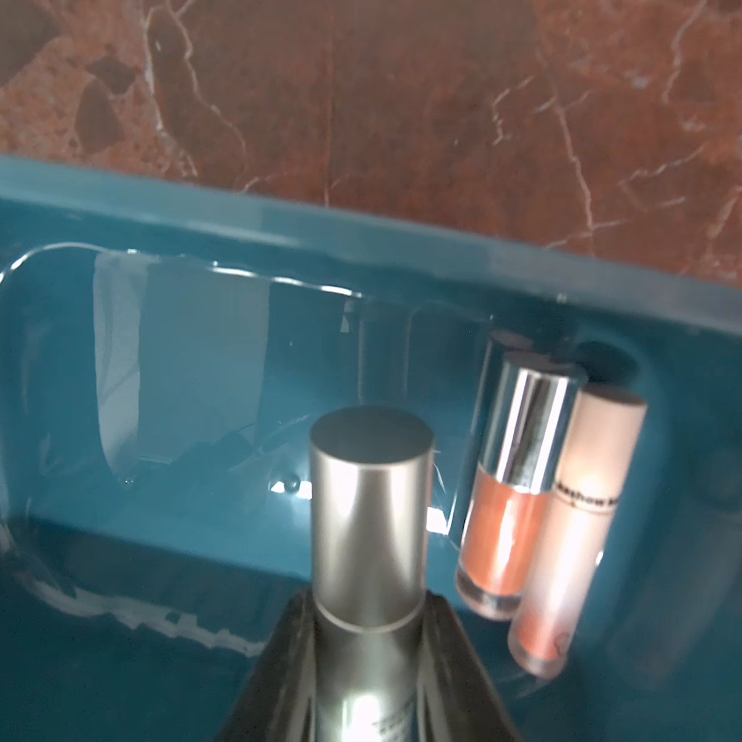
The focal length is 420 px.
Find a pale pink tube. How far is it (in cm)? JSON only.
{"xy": [610, 410], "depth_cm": 11.1}
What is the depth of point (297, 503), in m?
0.148
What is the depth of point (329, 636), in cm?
7.9
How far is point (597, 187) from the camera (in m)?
0.115
